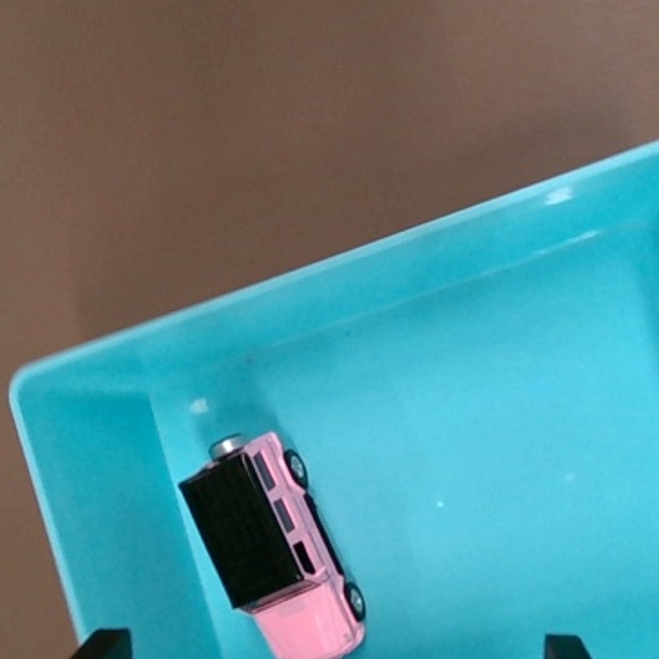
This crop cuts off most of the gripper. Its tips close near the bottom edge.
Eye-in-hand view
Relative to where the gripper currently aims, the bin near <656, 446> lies 146mm right and 12mm up.
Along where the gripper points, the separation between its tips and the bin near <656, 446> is 189mm.
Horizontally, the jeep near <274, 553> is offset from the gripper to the left.
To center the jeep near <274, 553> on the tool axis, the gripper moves 45mm left and 40mm down.
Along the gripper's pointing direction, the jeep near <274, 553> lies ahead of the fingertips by 179mm.
